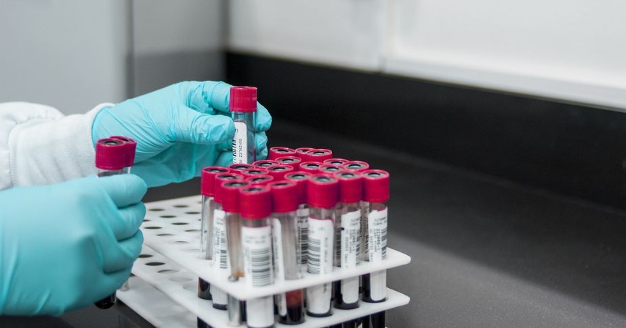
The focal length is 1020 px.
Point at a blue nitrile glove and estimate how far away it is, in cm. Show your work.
Location: (178, 130)
Opposite edges: (91, 134), (270, 124)
Size in pixels = sqrt((270 - 91)^2 + (134 - 124)^2) = 179 px
Real size ≈ 11.2 cm
Distance from the camera = focal length * real size / size in pixels = 1020 * 11.2 / 179 = 63.8 cm
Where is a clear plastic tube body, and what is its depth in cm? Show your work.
Location: (288, 265)
Opposite edges: (284, 214), (292, 323)
Size in pixels = sqrt((292 - 284)^2 + (323 - 214)^2) = 109 px
Real size ≈ 5.5 cm
Distance from the camera = focal length * real size / size in pixels = 1020 * 5.5 / 109 = 51.5 cm
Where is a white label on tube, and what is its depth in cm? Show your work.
Location: (257, 255)
Opposite edges: (256, 228), (259, 285)
Size in pixels = sqrt((259 - 256)^2 + (285 - 228)^2) = 57 px
Real size ≈ 2.8 cm
Distance from the camera = focal length * real size / size in pixels = 1020 * 2.8 / 57 = 50.1 cm
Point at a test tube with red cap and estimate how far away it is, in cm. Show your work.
Location: (114, 166)
Opposite edges: (108, 308), (115, 137)
Size in pixels = sqrt((115 - 108)^2 + (308 - 137)^2) = 171 px
Real size ≈ 9.0 cm
Distance from the camera = focal length * real size / size in pixels = 1020 * 9.0 / 171 = 53.7 cm
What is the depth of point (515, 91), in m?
0.80
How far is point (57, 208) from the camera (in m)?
0.52
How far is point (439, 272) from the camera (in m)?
0.65
